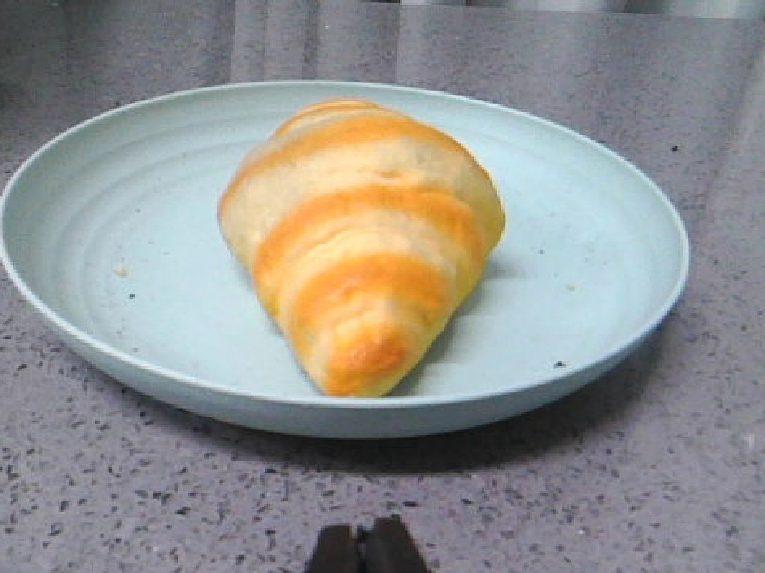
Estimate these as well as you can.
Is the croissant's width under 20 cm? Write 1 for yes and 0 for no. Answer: 1
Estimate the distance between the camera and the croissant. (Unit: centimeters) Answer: ~20.2 cm.
